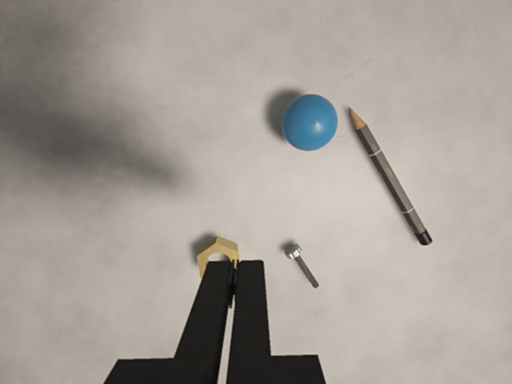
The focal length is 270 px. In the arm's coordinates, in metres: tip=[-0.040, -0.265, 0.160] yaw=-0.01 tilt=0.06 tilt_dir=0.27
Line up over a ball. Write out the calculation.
Ball: at (309, 122)
Spot straight below the gripper: (237, 213)
Offset right in the image ≈ 0.049 m
Offset up in the image ≈ 0.070 m
Image right, in the arm's axes = (cos(yaw), sin(yaw)) = (cos(-0.01), sin(-0.01)) = (1.000, -0.010)
Image up, in the arm's axes = (-sin(yaw), cos(yaw)) = (0.010, 1.000)
Move = offset right * image right + offset up * image up = 0.049 * (1.000, -0.010) + 0.070 * (0.010, 1.000) = (0.050, 0.070) m
New position = tip + move = (-0.040, -0.265) + (0.050, 0.070) = (0.010, -0.195) m
Length of the move = sqrt(0.050^2 + 0.070^2) = 0.086 m
Lined up already (within 0.02 m)? 0.086 >= 0.02, so no
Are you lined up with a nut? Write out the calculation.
Nut: at (216, 246)
Spot straight below the gripper: (237, 213)
Offset right in the image ≈ -0.017 m
Offset up in the image ≈ -0.021 m
Image right, in the arm's axes = (cos(yaw), sin(yaw)) = (cos(-0.01), sin(-0.01)) = (1.000, -0.010)
Image up, in the arm's axes = (-sin(yaw), cos(yaw)) = (0.010, 1.000)
Move = offset right * image right + offset up * image up = -0.017 * (1.000, -0.010) + (-0.021) * (0.010, 1.000) = (-0.017, -0.021) m
New position = tip + move = (-0.040, -0.265) + (-0.017, -0.021) = (-0.057, -0.286) m
Length of the move = sqrt((-0.017)^2 + (-0.021)^2) = 0.027 m
Lined up (within 0.02 m)? 0.027 >= 0.02, so no
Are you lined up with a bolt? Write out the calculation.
Bolt: at (302, 266)
Spot straight below the gripper: (237, 213)
Offset right in the image ≈ 0.054 m
Offset up in the image ≈ -0.045 m
Image right, in the arm's axes = (cos(yaw), sin(yaw)) = (cos(-0.01), sin(-0.01)) = (1.000, -0.010)
Image up, in the arm's axes = (-sin(yaw), cos(yaw)) = (0.010, 1.000)
Move = offset right * image right + offset up * image up = 0.054 * (1.000, -0.010) + (-0.045) * (0.010, 1.000) = (0.054, -0.046) m
New position = tip + move = (-0.040, -0.265) + (0.054, -0.046) = (0.014, -0.311) m
Length of the move = sqrt(0.054^2 + (-0.046)^2) = 0.071 m
Lined up (within 0.02 m)? 0.071 >= 0.02, so no
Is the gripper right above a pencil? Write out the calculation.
Pencil: at (390, 179)
Spot straight below the gripper: (237, 213)
Offset right in the image ≈ 0.125 m
Offset up in the image ≈ 0.026 m
Image right, in the arm's axes = (cos(yaw), sin(yaw)) = (cos(-0.01), sin(-0.01)) = (1.000, -0.010)
Image up, in the arm's axes = (-sin(yaw), cos(yaw)) = (0.010, 1.000)
Move = offset right * image right + offset up * image up = 0.125 * (1.000, -0.010) + 0.026 * (0.010, 1.000) = (0.125, 0.025) m
New position = tip + move = (-0.040, -0.265) + (0.125, 0.025) = (0.085, -0.240) m
Length of the move = sqrt(0.125^2 + 0.025^2) = 0.127 m
Lined up (within 0.02 m)? 0.127 >= 0.02, so no
